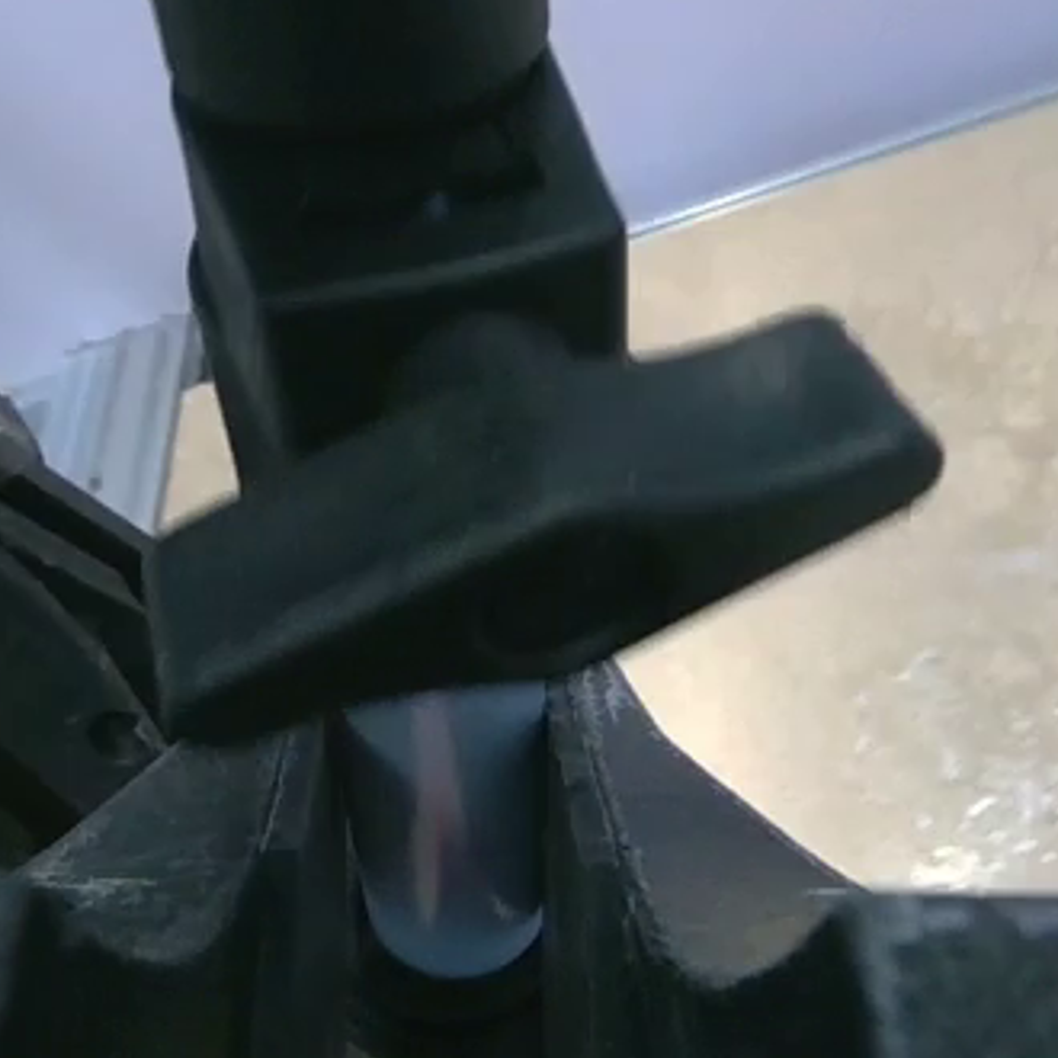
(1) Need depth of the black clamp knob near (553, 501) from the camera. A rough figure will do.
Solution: About 7 cm from the camera.
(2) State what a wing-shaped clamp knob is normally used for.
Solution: It is turned by hand to tighten or loosen a clamp or fitting.
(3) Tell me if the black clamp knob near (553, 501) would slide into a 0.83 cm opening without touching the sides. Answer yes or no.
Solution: no
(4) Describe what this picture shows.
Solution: A close-up of a dark, wing-shaped knob on a black fitting, with scuffed black gripper parts below it and a mottled tan surface and a pale lavender surface behind.
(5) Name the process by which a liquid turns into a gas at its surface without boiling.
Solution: Evaporation
